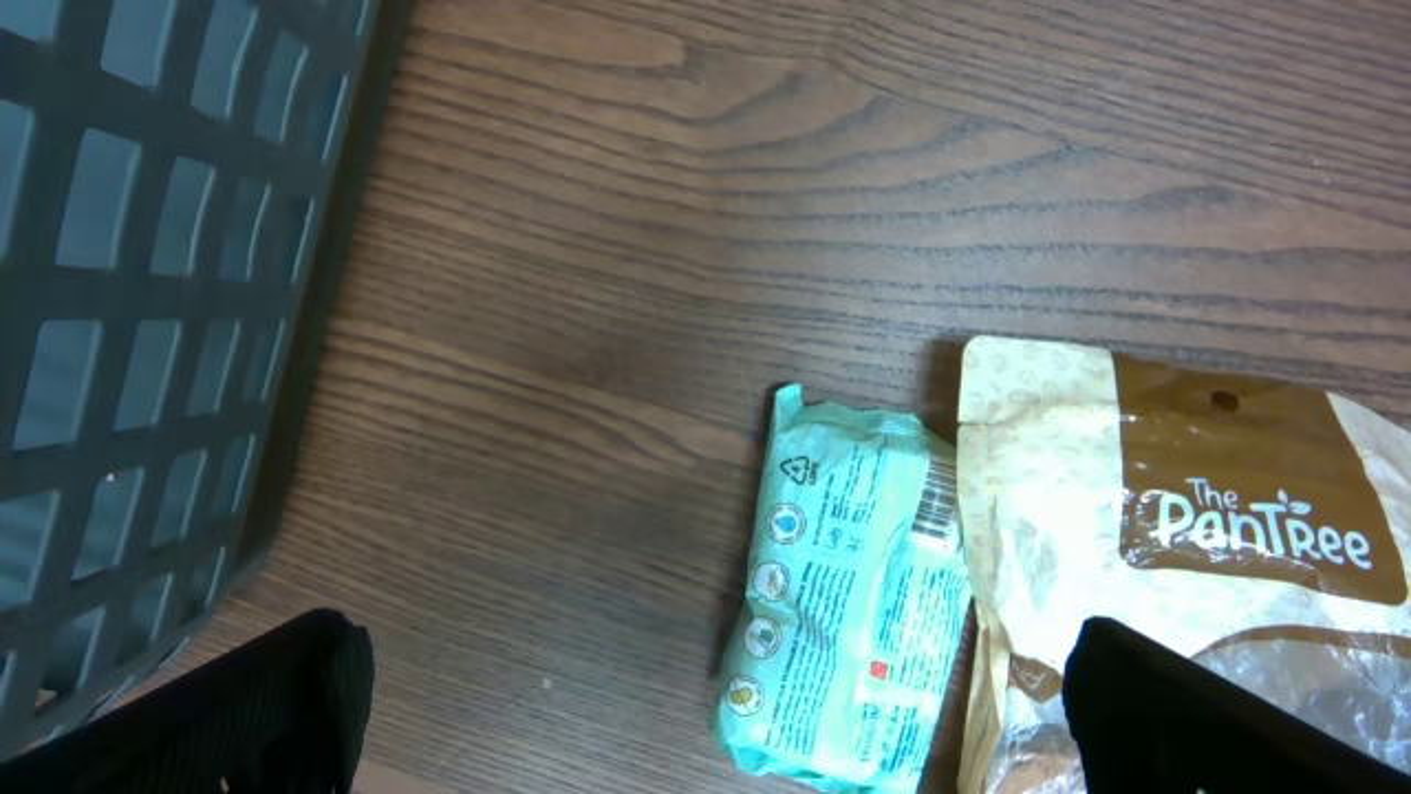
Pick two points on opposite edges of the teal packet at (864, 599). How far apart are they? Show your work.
Real size ≈ 7.0 cm
Edge pixels: (749, 576), (963, 619)
Size in pixels = √((963 − 749)² + (619 − 576)²) = 218 px
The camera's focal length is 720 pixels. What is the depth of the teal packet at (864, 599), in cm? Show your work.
Depth = focal length × real size / size in pixels = 720 × 7.0 / 218 = 23.1 cm
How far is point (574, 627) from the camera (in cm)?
26.1
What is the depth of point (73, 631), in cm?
17.0
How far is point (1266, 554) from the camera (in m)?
0.195
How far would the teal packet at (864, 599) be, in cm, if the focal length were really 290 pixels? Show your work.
Depth = focal length × real size / size in pixels = 290 × 7.0 / 218 = 9.3 cm
